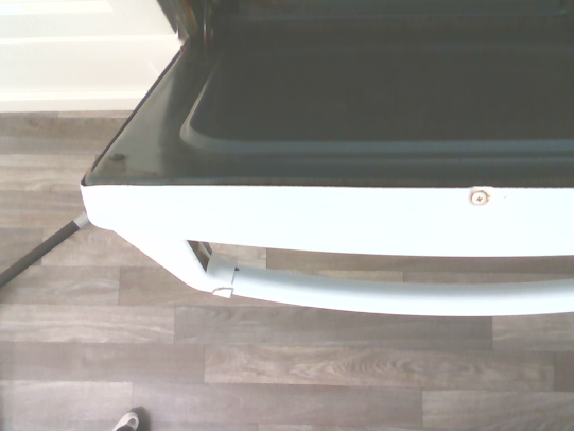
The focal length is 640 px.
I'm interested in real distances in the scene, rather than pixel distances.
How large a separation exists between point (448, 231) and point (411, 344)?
0.73 m

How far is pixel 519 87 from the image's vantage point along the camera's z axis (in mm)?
518

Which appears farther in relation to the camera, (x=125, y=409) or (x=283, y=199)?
(x=125, y=409)

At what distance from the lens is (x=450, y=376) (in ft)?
3.55

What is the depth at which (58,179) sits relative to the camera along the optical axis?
112.1 cm

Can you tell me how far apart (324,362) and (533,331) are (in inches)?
13.84

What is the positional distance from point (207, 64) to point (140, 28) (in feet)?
0.57

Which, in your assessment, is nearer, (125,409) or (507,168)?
(507,168)

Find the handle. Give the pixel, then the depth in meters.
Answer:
(415, 295), 0.450 meters

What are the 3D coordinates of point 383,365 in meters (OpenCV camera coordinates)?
(0.162, 0.253, 1.087)

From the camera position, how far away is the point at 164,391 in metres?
1.09

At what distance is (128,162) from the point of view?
0.42m

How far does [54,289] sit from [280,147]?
79.7 cm

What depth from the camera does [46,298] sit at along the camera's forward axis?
110.7cm

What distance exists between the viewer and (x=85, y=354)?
43.27 inches

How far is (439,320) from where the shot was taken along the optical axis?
3.574 ft

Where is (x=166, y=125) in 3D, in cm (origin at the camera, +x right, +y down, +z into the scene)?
(-9.0, -6.7, 47.8)
